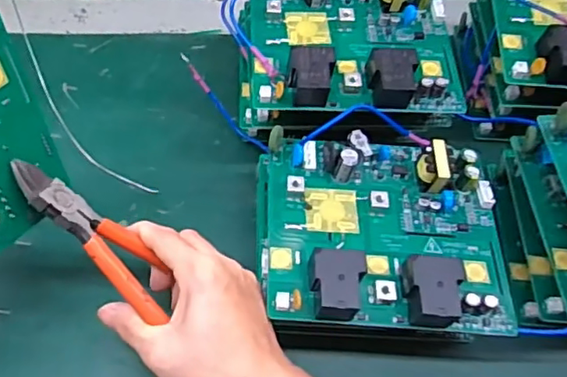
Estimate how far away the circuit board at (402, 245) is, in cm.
31.6
